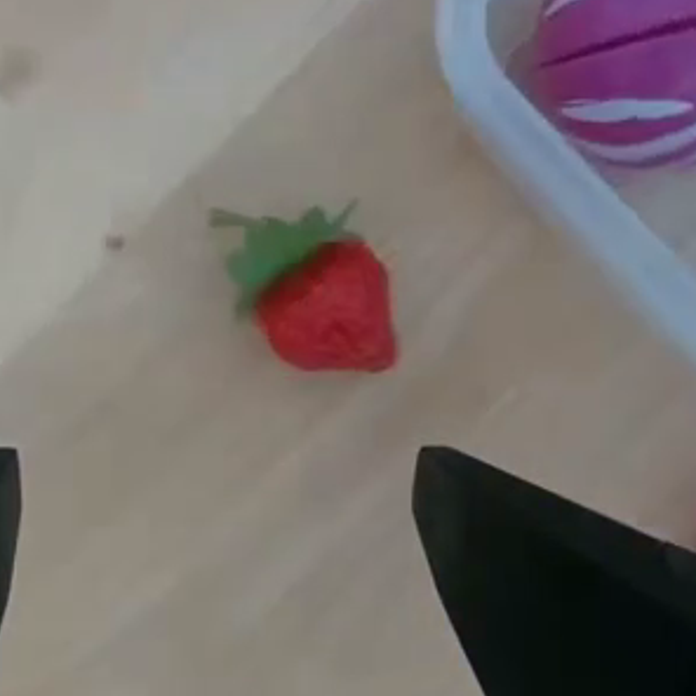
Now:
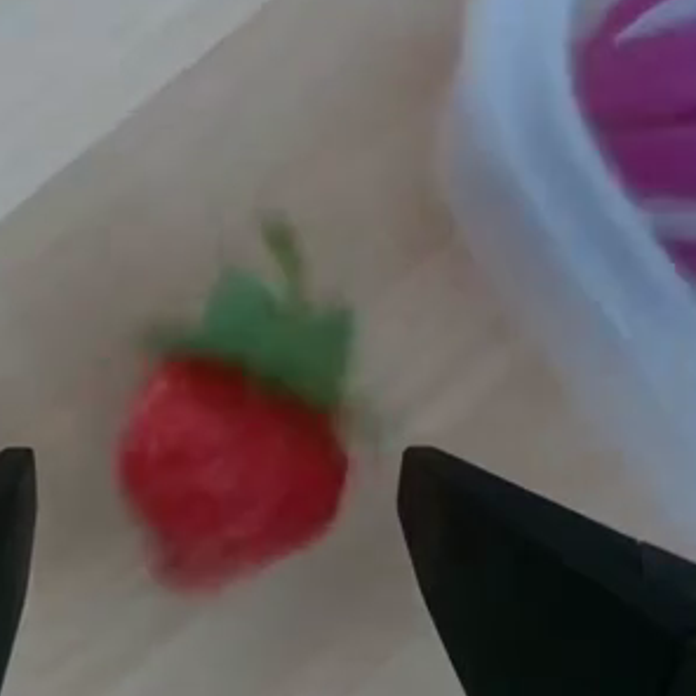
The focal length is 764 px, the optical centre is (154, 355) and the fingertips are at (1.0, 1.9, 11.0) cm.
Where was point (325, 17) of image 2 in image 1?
[375, 34]
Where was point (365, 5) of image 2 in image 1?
[400, 25]
